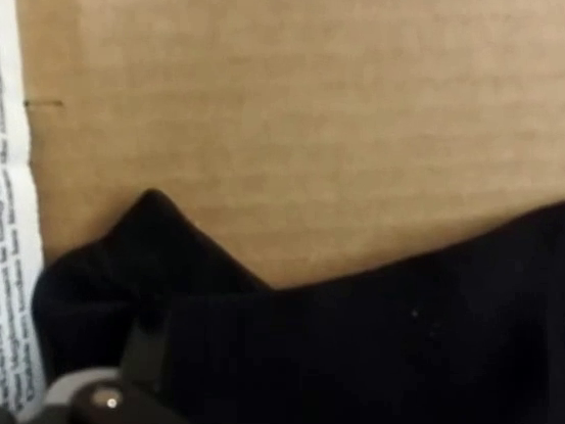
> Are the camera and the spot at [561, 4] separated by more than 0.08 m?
yep
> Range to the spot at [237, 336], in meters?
0.165
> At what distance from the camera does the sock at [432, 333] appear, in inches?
6.6
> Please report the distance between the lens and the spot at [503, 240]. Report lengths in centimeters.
16.9
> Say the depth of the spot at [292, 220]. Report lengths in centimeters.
16.9
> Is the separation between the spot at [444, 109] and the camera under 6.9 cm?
nope
